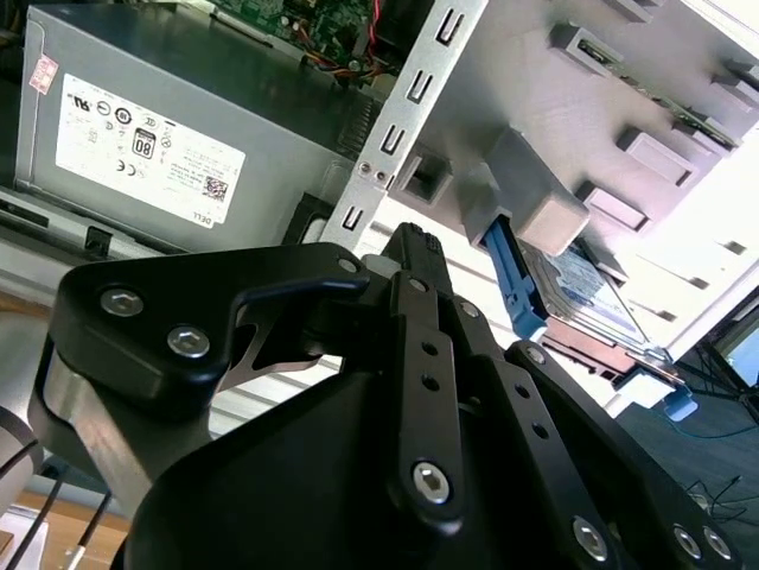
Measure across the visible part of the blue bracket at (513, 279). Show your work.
Real size ≈ 1.9 cm
Opposite edges: (500, 285), (528, 273)
Apparent size = √((528 - 500)² + (285 - 273)²) = 30 px
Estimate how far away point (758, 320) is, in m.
1.225
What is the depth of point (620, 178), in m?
0.354
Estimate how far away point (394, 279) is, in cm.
12.3
